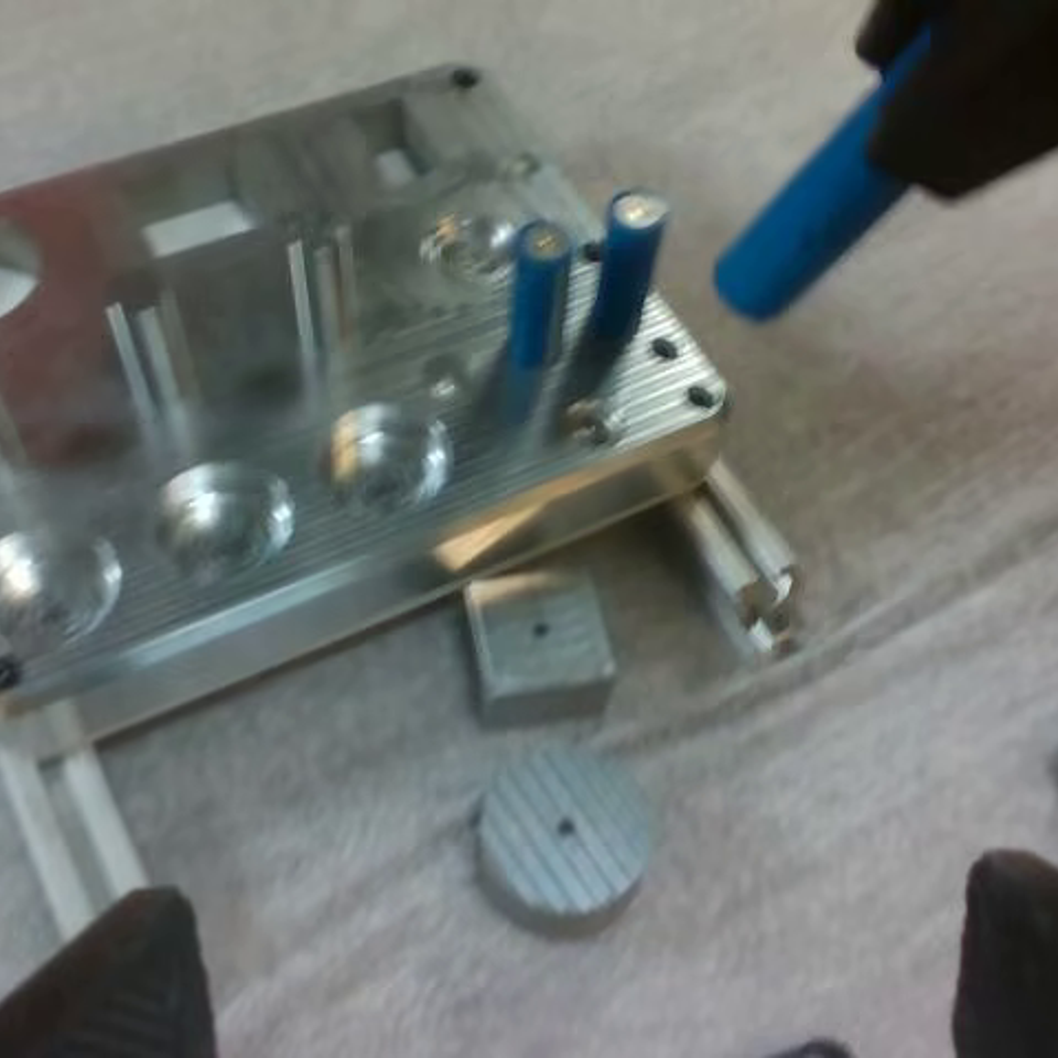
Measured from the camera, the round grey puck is 38.1 centimetres away.
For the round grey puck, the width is 4.8 centimetres.
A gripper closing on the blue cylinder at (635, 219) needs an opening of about 1.7 centimetres.
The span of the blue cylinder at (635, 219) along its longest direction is 5.2 centimetres.
